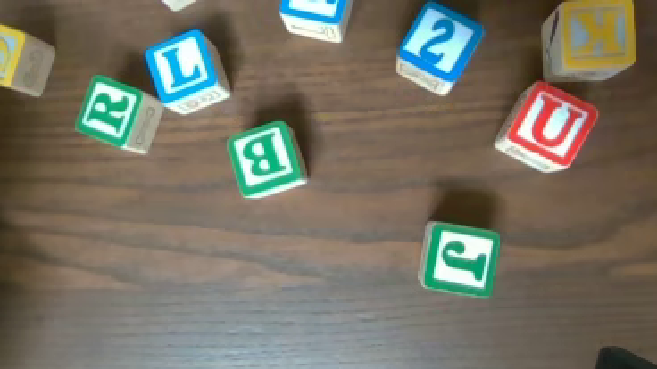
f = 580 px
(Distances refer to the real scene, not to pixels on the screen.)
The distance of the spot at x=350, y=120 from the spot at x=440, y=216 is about 67 millimeters.
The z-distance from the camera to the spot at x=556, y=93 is 266 millimeters.
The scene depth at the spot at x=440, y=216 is 297 millimeters.
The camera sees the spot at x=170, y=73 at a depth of 280 millimeters.
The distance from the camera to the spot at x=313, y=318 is 299 millimeters.
